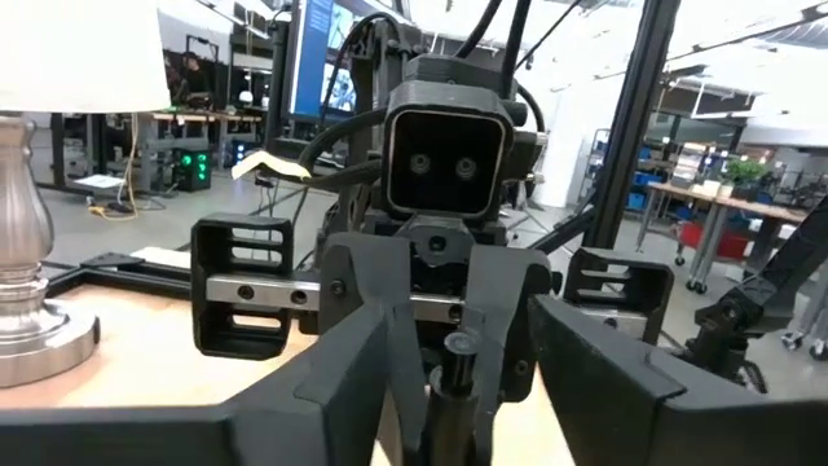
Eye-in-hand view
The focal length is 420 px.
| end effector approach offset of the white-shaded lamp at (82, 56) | 25.8 cm |
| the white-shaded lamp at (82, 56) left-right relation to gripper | Left |
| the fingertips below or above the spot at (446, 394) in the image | Above |
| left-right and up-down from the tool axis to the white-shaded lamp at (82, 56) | Left by 27.5 cm, up by 7.8 cm |
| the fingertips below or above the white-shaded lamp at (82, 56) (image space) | Below |
